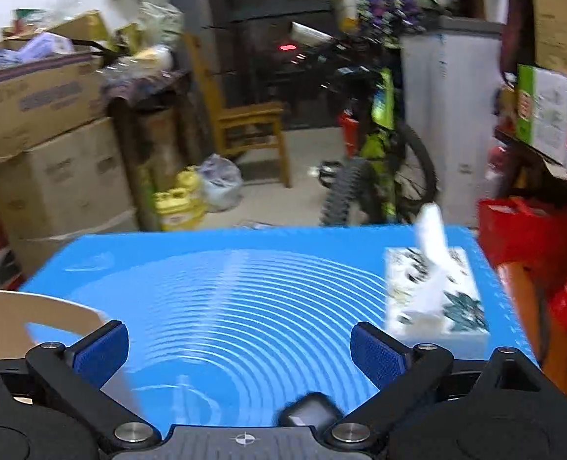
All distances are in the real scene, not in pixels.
distance between pixel 20,266 and pixel 279,196	125 cm
camera range to pixel 525,216	80 cm
pixel 271,349 distance to camera	34 cm
pixel 300,109 depth estimate	300 cm
